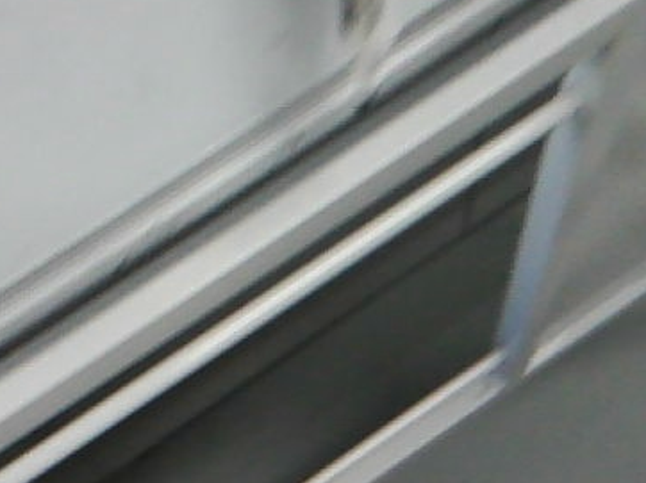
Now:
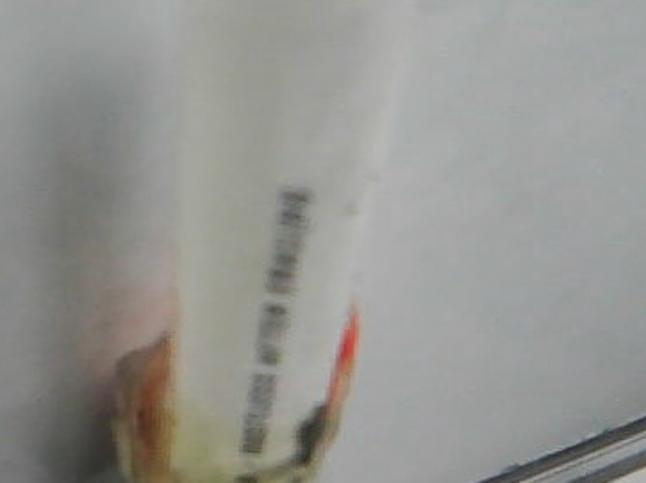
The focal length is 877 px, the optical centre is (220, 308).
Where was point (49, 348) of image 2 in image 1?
out of view
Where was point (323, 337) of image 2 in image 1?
out of view
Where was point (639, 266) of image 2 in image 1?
out of view
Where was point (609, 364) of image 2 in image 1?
out of view
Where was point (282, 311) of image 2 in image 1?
out of view
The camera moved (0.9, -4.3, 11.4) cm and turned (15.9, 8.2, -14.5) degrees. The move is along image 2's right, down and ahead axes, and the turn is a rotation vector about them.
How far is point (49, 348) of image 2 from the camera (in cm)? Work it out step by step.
In image 1: out of view, so can't triangulate
Depth ≈ 9.6 cm
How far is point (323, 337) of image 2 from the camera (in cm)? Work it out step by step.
In image 1: out of view, so can't triangulate
Depth ≈ 6.9 cm
